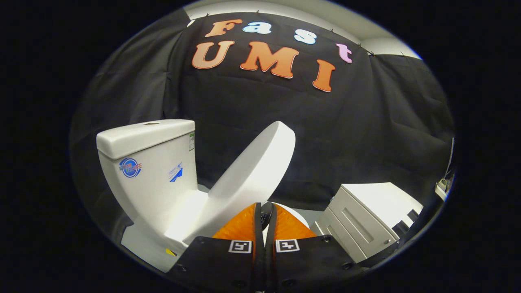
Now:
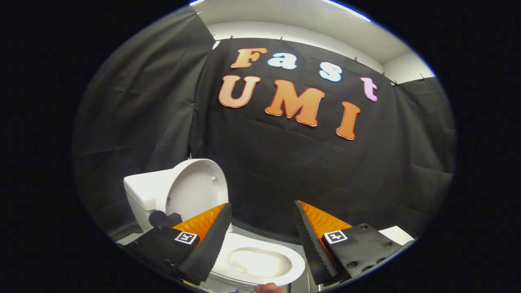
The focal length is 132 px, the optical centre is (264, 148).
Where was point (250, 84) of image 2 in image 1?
[224, 47]
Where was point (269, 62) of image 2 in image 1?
[244, 29]
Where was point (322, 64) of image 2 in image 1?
[297, 31]
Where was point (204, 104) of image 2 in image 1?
[177, 72]
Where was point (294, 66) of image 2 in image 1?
[268, 31]
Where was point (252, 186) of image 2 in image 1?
[233, 143]
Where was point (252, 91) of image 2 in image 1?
[226, 52]
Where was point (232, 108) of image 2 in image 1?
[205, 70]
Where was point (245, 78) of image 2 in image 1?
[219, 43]
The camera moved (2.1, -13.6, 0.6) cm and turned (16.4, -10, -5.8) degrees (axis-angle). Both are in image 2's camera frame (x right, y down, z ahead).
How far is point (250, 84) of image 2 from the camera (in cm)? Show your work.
In image 1: (224, 47)
Lens distortion: too large to triangulate
Estimated depth: about 109.6 cm
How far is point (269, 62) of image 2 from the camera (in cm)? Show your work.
In image 1: (244, 29)
Lens distortion: too large to triangulate
Estimated depth: about 104.5 cm
